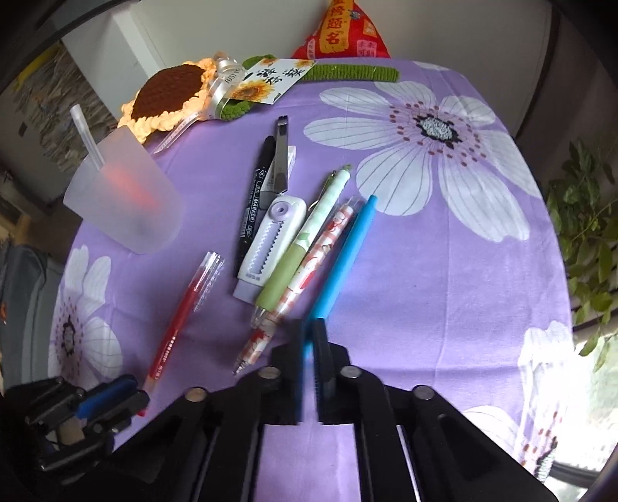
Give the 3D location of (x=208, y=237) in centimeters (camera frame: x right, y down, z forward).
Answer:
(-7.8, -2.1, 17.6)

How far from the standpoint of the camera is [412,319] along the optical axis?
5.05 inches

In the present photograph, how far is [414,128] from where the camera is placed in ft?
0.625

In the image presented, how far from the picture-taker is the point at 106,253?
198mm

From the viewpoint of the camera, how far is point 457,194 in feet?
0.510

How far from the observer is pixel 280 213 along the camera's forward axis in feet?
0.494

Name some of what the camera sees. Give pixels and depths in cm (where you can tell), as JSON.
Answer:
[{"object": "potted plant", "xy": [583, 216]}, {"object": "green crocheted strip", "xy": [347, 71], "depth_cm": 22.8}, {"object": "grey clip", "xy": [280, 154], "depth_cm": 17.9}, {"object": "green pen", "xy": [304, 239], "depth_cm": 14.5}, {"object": "patterned pen", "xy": [309, 270], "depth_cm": 14.2}, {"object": "white correction tape", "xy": [270, 243], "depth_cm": 14.9}]

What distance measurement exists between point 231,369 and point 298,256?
0.083 meters

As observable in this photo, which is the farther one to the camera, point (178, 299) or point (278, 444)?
point (178, 299)

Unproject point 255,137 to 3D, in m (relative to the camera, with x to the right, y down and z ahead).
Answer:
(-0.053, -0.130, 0.217)

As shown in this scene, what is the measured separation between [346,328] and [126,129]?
8.13 inches

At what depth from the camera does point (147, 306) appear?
16.2cm

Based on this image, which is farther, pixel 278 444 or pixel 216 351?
pixel 216 351

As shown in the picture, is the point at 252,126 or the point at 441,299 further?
the point at 252,126

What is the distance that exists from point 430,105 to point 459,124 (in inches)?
1.64

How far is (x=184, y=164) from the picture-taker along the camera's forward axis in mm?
223

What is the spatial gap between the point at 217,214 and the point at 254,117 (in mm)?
136

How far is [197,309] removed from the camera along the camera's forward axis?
0.503ft
